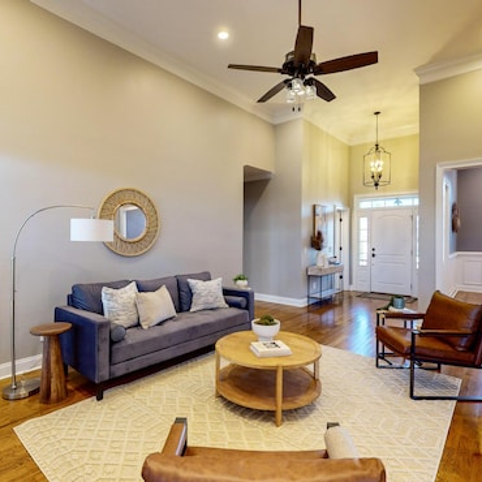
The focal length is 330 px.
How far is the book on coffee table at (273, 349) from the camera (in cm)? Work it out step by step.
Edge pixels: (250, 349), (290, 347)
Actual size ≈ 32.6 cm
Size in pixels = √((290 − 250)² + (349 − 347)²) = 40 px
Depth = focal length × actual size / size in pixels = 330 × 32.6 / 40 = 268.9 cm
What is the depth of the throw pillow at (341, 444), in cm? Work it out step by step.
Edge pixels: (324, 442), (354, 442)
Actual size ≈ 10.3 cm
Size in pixels = 354 − 324 = 30 px
Depth = focal length × actual size / size in pixels = 330 × 10.3 / 30 = 113.3 cm
